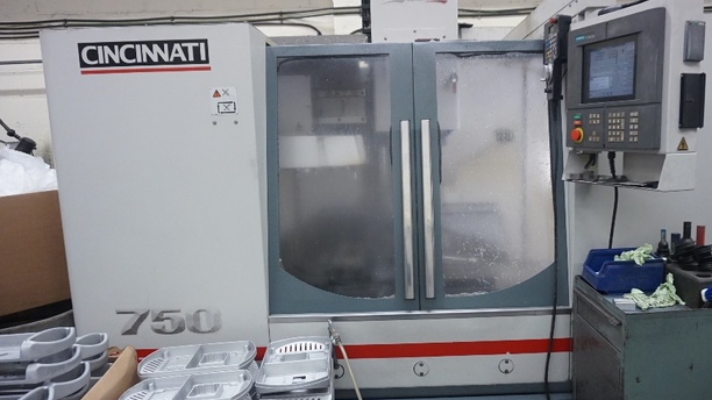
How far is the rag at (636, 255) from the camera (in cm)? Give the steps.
Opposite edges: (614, 260), (652, 247)
True size ≈ 15.7 cm
Apparent size = √((652 − 614)² + (260 − 247)²) = 40 px
Focal length ≈ 560 px
Distance = focal length × true size / apparent size = 560 × 15.7 / 40 = 219.8 cm
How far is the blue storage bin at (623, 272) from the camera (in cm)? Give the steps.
Opposite edges: (581, 272), (665, 271)
True size ≈ 33.2 cm
Apparent size = √((665 − 581)² + (272 − 271)²) = 84 px
Distance = focal length × true size / apparent size = 560 × 33.2 / 84 = 221.3 cm
